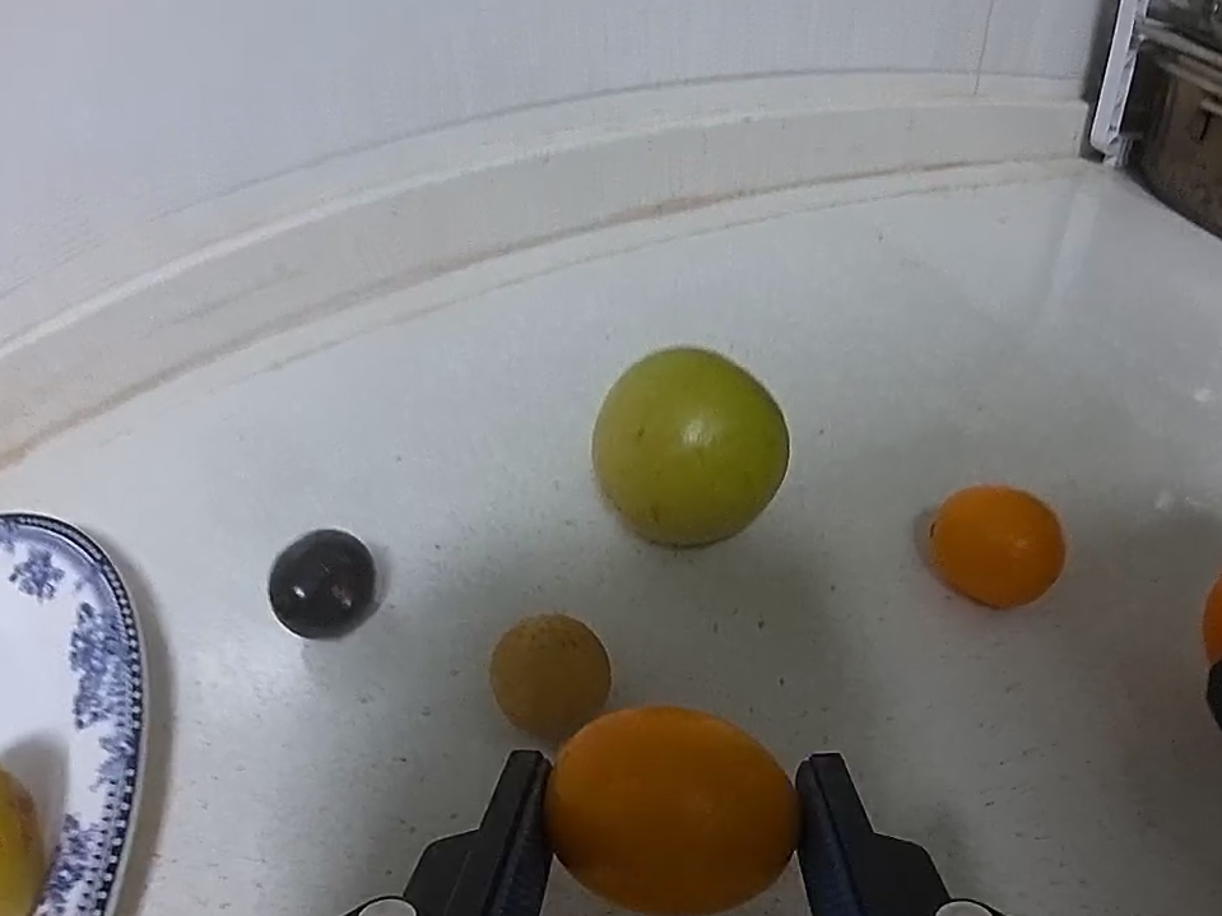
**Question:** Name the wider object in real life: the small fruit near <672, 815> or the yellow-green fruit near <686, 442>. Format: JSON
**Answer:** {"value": "yellow-green fruit"}

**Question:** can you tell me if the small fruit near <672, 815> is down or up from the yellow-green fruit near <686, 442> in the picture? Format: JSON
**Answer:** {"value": "down"}

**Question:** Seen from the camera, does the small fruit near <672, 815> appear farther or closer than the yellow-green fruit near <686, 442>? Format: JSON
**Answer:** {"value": "closer"}

